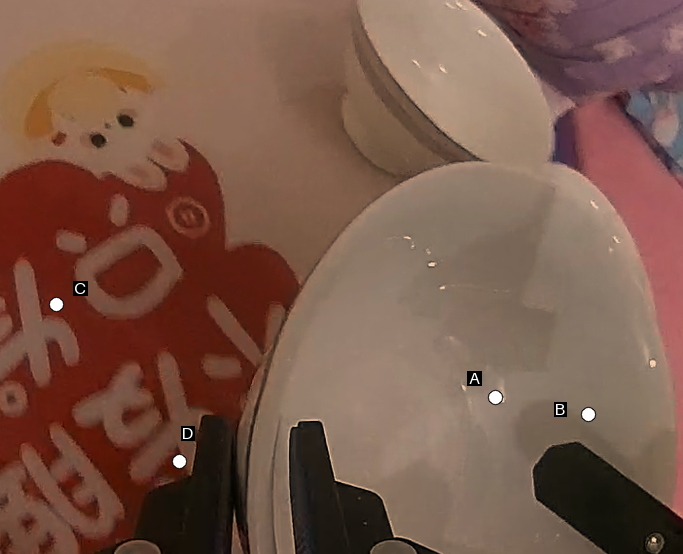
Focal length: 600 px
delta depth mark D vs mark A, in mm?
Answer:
36 millimetres
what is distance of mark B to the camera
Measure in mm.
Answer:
187 millimetres
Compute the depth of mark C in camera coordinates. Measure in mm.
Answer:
215 millimetres
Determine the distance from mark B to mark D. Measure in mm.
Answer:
145 millimetres
